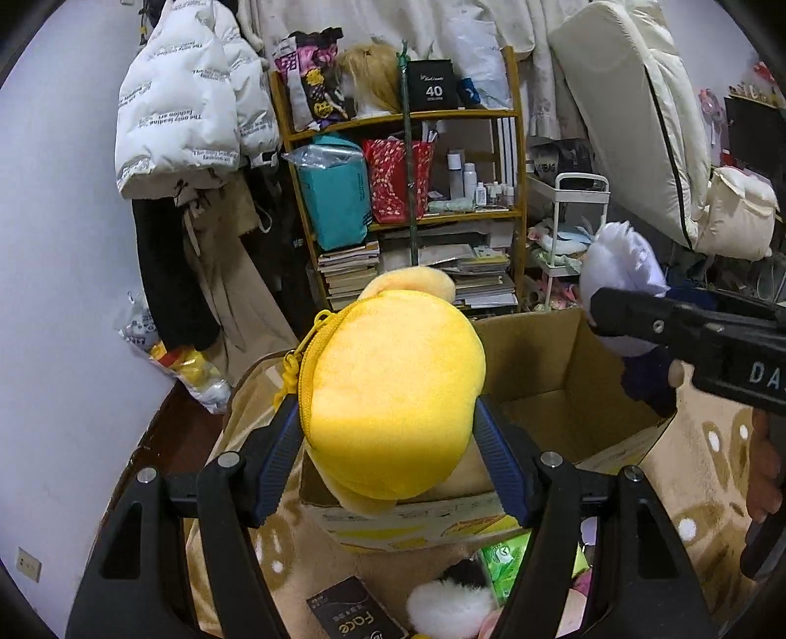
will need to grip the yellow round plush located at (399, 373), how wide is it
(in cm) About 6.0 centimeters.
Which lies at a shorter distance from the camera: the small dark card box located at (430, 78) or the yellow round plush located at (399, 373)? Should be the yellow round plush.
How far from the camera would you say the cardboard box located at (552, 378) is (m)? Its depth is about 0.284 meters.
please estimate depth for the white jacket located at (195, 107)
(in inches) I'd estimate 15.4 inches.
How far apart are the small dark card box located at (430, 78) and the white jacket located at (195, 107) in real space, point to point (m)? It's about 0.610 meters.
